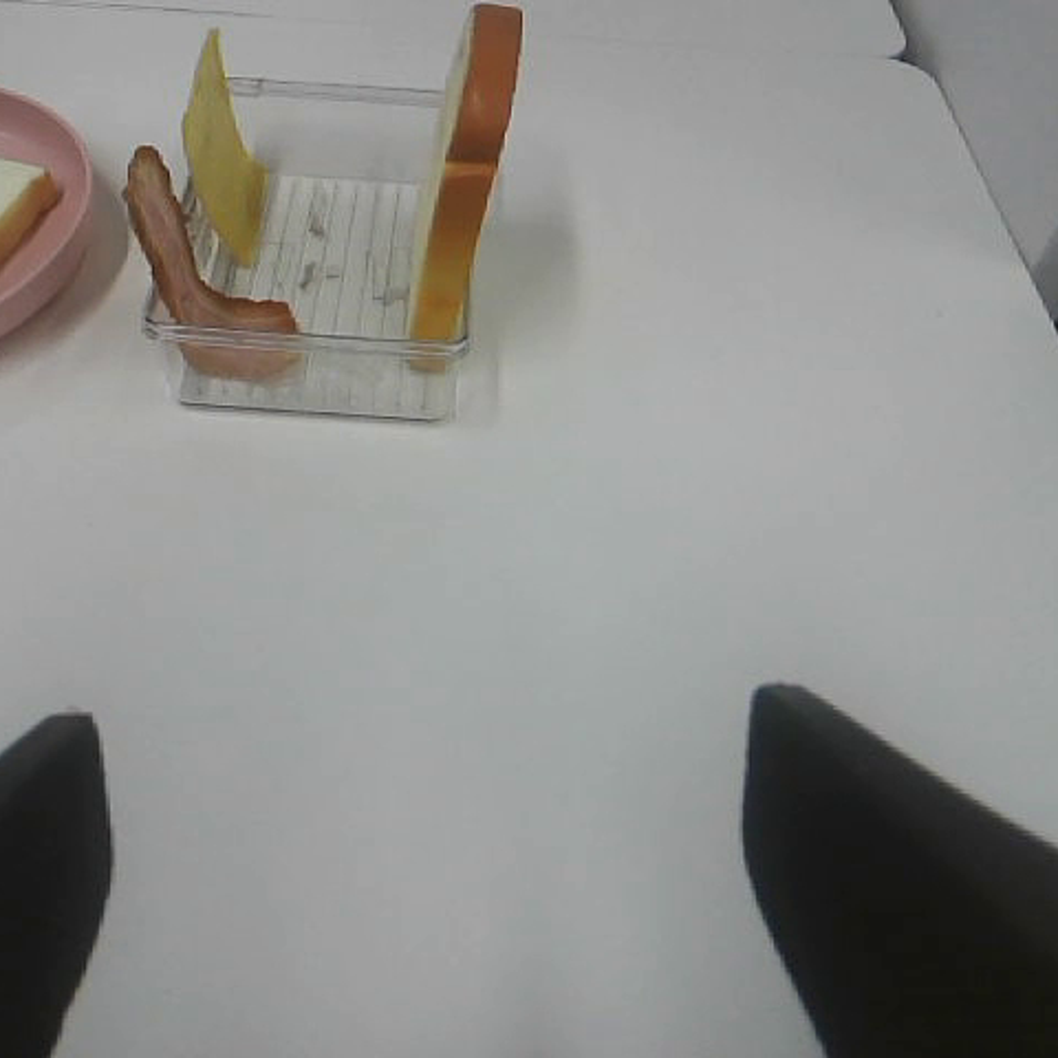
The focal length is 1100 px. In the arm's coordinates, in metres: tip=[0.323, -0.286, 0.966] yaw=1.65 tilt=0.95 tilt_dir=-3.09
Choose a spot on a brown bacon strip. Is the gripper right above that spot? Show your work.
Brown bacon strip: at (157, 219)
Where the gripper would land: (365, 1056)
Gap right in the picture: about -0.087 m
Gap up in the picture: about 0.295 m
Picture right, in the arm's axes = (cos(yaw), sin(yaw)) = (cos(1.65), sin(1.65)) = (-0.079, 0.997)
Picture up, in the arm's axes = (-sin(yaw), cos(yaw)) = (-0.997, -0.079)
Move = gap right * picture right + gap up * picture up = -0.087 * (-0.079, 0.997) + 0.295 * (-0.997, -0.079) = (-0.287, -0.110) m
Goal = tip + move = (0.323, -0.286) + (-0.287, -0.110) = (0.036, -0.396) m
Length of the move = sqrt((-0.287)^2 + (-0.110)^2) = 0.307 m
Lined up (within 0.02 m)? 0.307 >= 0.02, so no
